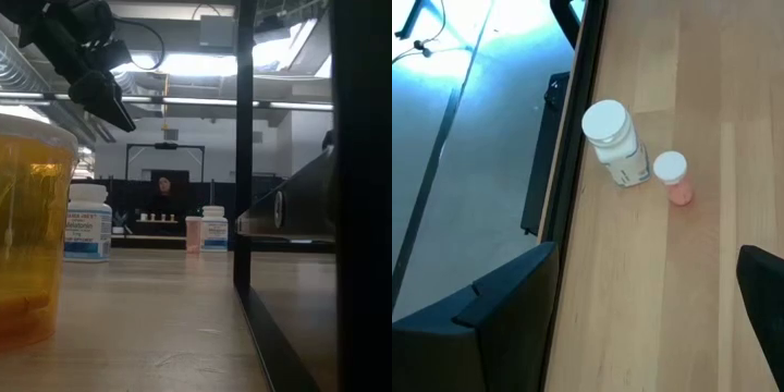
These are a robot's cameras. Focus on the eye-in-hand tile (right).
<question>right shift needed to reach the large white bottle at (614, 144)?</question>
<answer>nope</answer>
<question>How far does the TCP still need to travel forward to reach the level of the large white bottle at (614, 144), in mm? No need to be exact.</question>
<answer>194 mm</answer>
